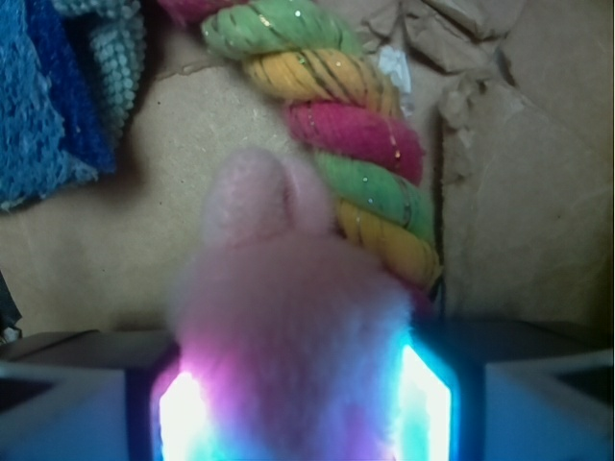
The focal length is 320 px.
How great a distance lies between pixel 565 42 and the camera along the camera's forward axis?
50 mm

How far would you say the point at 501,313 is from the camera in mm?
61

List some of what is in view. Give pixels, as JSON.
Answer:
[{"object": "pink bunny", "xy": [287, 327]}]

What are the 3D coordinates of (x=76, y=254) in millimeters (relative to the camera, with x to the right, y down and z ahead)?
(-42, 4, 60)

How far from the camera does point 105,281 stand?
0.199 ft

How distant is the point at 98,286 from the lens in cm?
6.1

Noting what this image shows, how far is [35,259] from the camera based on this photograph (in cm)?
6.0

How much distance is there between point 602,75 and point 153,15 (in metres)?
0.083

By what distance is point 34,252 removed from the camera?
0.195ft

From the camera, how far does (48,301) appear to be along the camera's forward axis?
0.200 ft

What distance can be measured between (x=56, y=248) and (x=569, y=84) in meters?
0.101

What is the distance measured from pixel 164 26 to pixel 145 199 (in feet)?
0.102

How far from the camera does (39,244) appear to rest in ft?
0.194

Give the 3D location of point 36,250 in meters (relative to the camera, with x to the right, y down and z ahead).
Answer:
(-0.050, 0.003, 0.059)
